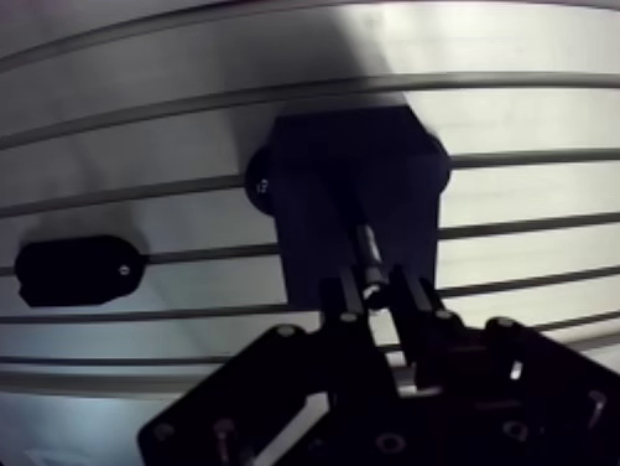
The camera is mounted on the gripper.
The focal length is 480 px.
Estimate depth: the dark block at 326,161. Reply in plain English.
It's 7.9 in away.
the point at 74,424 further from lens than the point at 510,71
yes
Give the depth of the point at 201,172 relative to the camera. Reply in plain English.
I'd say 10.7 in.
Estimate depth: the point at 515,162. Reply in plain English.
10.8 in or so.
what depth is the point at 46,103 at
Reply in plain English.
Depth: 9.6 in.
